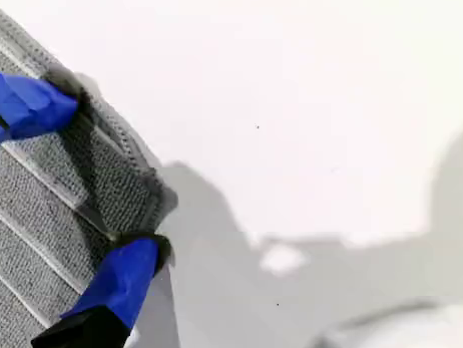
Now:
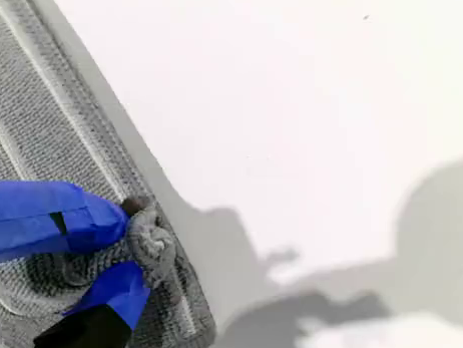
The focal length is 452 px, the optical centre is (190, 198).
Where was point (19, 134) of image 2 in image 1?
out of view
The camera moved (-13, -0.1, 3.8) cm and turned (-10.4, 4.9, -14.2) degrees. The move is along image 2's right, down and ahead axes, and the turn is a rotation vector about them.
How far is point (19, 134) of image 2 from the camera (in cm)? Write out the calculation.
Same point in image 1: out of view, so can't triangulate
Depth ≈ 15.7 cm
